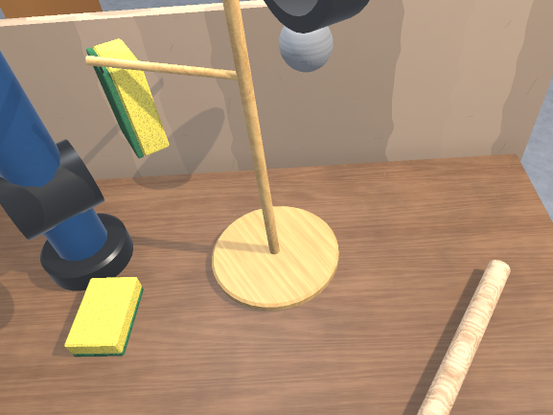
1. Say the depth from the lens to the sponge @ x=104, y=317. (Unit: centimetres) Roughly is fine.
51 centimeters
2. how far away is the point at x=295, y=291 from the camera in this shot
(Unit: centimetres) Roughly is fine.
52 centimeters
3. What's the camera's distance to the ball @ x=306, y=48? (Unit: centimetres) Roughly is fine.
45 centimeters
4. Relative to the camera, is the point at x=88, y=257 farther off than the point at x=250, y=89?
yes
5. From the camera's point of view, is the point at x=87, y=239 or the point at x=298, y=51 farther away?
the point at x=87, y=239
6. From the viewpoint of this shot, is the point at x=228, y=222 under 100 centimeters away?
yes
